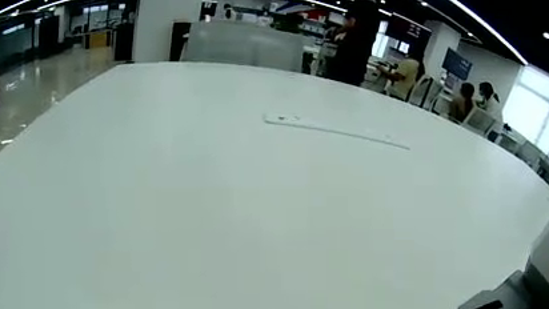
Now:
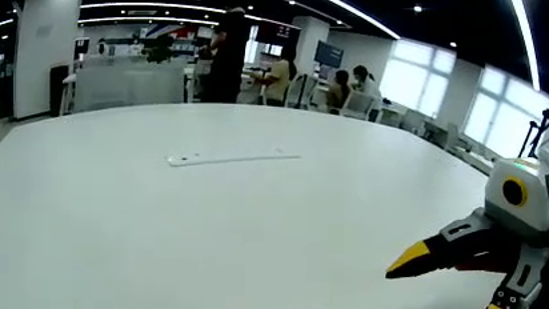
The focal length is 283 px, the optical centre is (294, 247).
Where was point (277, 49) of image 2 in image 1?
[406, 47]
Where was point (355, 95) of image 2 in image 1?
[477, 111]
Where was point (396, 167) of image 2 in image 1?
[506, 189]
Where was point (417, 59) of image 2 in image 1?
[542, 90]
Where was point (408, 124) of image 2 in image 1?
[524, 156]
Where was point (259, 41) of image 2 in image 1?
[388, 36]
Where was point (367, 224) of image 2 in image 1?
[462, 237]
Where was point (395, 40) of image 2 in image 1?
[522, 65]
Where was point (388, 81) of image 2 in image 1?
[511, 106]
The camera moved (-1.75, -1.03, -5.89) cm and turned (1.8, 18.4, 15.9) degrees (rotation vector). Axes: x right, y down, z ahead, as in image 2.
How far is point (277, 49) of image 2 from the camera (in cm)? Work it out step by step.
Same point in image 1: (406, 47)
Lens distortion: too large to triangulate
Depth by eye ~ 469.7 cm
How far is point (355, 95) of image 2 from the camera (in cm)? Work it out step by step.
Same point in image 1: (477, 111)
Lens distortion: too large to triangulate
Depth by eye ~ 351.0 cm
